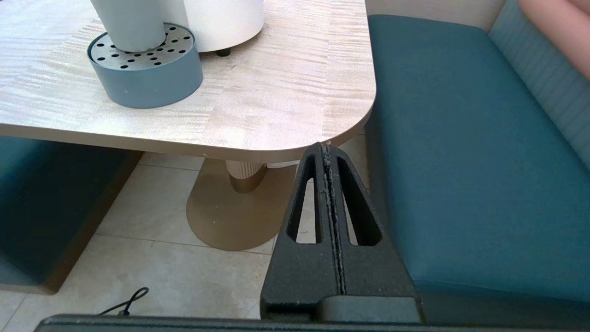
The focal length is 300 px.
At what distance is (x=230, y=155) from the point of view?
32.4 centimetres

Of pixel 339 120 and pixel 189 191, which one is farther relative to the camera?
pixel 189 191

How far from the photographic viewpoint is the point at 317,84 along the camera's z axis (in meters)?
0.402

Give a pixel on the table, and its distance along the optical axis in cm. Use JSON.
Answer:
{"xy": [276, 92], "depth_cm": 38.6}

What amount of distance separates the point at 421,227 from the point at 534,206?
0.283 metres

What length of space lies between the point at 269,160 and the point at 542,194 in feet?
2.329

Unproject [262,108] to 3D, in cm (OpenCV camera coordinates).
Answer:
(-4.2, -7.2, 36.3)

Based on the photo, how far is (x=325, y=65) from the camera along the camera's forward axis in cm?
43.5

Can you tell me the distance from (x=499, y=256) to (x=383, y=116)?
458mm

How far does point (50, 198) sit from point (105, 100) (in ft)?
2.129

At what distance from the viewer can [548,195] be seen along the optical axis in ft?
2.274

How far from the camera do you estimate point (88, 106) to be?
0.350 meters

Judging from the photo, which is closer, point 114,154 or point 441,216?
point 441,216

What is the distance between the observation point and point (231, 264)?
0.998 meters

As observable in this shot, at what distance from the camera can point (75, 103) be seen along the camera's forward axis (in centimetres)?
35.3

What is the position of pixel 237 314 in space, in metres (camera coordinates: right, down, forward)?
(-0.182, 0.447, 0.902)

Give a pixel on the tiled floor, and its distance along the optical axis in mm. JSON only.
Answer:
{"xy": [152, 258], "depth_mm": 994}

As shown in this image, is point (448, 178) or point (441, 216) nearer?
point (441, 216)

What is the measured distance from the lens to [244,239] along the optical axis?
1.044m
